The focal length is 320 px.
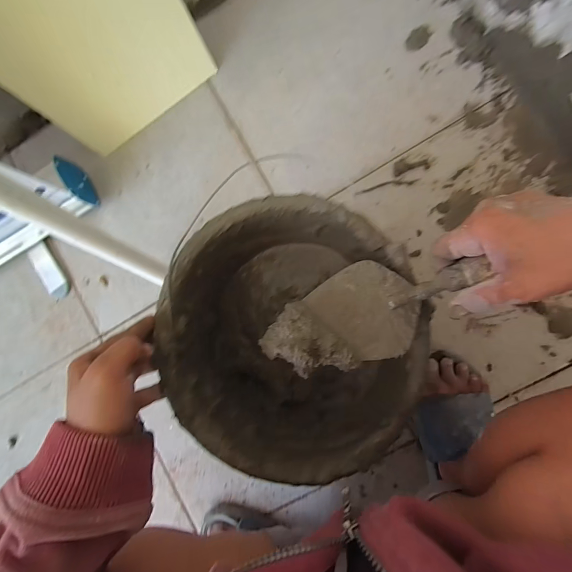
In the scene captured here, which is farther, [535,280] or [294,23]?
[294,23]

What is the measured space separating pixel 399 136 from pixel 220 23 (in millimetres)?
368

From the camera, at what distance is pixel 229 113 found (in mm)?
546

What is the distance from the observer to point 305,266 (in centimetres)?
41.8

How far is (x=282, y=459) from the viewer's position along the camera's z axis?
31.8 cm

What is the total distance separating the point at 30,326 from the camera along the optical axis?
60.0 cm

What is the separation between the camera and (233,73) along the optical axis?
0.545m

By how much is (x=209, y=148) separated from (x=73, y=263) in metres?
0.324

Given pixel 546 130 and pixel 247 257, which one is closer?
pixel 247 257

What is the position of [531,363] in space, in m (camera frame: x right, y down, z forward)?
(0.368, 0.117, 0.472)

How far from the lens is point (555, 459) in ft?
0.542

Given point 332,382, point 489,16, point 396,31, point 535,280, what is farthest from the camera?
point 396,31

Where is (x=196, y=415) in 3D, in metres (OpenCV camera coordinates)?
(-0.088, 0.127, 0.309)

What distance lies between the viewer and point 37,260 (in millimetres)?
582

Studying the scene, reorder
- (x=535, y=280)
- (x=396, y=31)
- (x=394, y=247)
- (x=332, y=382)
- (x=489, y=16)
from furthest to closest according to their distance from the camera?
(x=396, y=31)
(x=489, y=16)
(x=332, y=382)
(x=394, y=247)
(x=535, y=280)

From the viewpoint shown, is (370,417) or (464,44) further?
(464,44)

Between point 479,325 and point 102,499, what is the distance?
1.660 feet

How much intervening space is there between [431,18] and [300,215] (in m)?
0.432

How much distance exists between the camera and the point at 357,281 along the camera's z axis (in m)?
0.298

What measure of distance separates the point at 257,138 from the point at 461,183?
34.1 cm

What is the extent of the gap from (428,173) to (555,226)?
341mm

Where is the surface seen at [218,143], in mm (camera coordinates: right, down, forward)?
(-118, -247, 547)

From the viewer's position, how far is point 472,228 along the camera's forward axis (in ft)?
0.733
